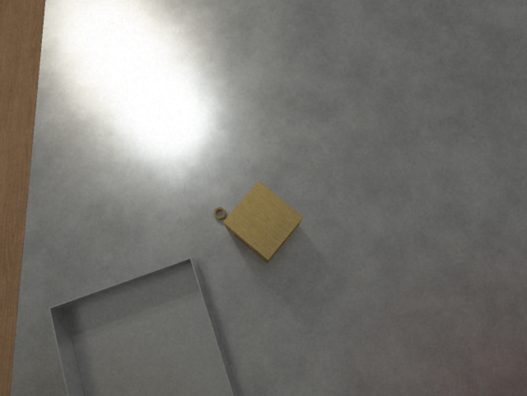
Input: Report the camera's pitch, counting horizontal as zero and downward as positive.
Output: 76 degrees
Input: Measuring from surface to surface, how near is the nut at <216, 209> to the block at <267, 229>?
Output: 1.4 cm
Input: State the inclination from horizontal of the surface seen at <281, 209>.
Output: 0 degrees
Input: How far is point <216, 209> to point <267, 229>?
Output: 9.7 cm
